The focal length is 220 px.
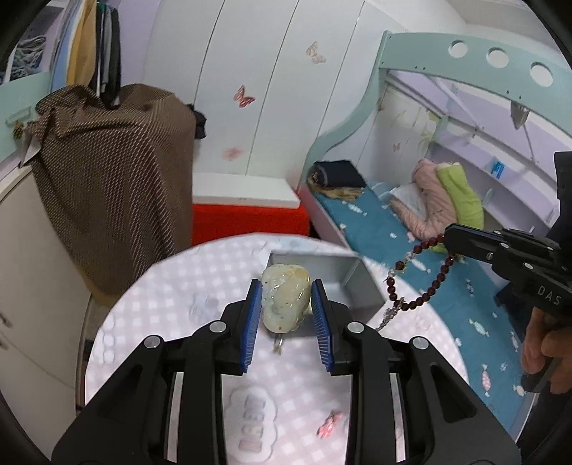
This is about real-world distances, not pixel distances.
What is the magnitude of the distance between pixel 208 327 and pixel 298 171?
146.0cm

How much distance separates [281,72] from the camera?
1019 mm

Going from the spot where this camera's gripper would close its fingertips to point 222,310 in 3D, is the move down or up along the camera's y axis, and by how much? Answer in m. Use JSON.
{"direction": "down", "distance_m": 0.069}

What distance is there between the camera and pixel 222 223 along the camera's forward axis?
1.12m

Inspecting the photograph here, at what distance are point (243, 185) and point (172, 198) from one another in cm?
63.8

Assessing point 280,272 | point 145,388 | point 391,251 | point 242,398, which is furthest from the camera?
point 391,251

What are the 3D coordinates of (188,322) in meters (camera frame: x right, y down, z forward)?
(-0.121, 0.114, 0.236)

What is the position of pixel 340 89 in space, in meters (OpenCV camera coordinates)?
(0.340, -0.890, 1.159)

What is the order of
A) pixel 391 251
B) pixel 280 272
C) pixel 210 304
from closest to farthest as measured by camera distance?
pixel 280 272 < pixel 210 304 < pixel 391 251

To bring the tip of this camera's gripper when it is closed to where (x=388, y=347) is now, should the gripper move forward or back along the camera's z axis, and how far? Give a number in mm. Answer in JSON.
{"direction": "back", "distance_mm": 63}

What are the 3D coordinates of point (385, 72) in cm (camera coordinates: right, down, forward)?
(66.5, -106.2, 108.6)

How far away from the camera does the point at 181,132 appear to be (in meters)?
0.63

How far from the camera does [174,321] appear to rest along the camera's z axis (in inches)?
9.07

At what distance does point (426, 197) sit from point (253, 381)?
142.1cm

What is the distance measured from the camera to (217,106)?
1052 mm

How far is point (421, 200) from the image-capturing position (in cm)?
124.3

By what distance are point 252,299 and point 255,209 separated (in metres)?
1.07

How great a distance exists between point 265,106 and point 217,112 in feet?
0.92

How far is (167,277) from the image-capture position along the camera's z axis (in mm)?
276

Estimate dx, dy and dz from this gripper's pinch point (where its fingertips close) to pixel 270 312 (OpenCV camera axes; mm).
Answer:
(-9, 11, -13)

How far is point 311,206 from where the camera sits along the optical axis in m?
1.35

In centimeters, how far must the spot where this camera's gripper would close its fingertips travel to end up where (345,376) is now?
18.9

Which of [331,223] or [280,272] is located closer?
[280,272]

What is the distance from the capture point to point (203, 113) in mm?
1051

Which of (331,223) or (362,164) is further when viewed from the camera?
(362,164)

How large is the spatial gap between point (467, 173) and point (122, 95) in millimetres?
2330

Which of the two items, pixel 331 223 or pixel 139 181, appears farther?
pixel 331 223
